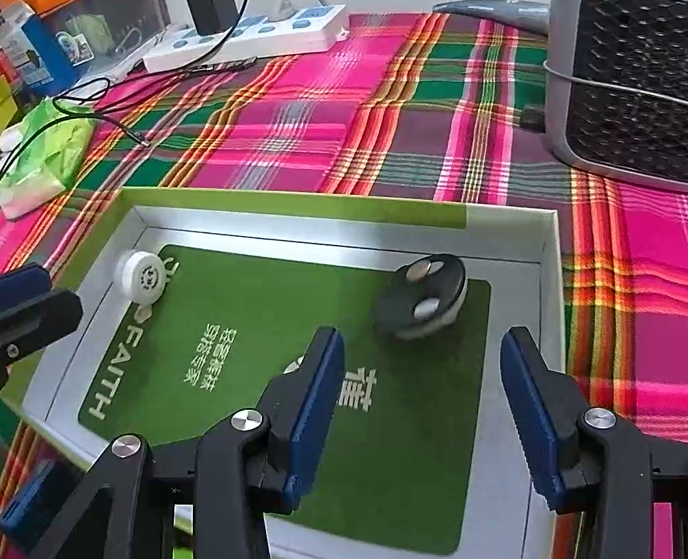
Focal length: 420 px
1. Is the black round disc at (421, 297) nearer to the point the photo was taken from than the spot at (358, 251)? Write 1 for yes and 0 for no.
1
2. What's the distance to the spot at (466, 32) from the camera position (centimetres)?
Approximately 34.4 centimetres.
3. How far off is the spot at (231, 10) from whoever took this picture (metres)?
About 0.396 metres.
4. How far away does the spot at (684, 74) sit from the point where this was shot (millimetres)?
The spot at (684, 74) sits about 126 millimetres away.
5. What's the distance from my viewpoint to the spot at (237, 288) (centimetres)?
The spot at (237, 288) sits about 20.6 centimetres away.
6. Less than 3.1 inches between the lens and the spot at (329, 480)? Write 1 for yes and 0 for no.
0
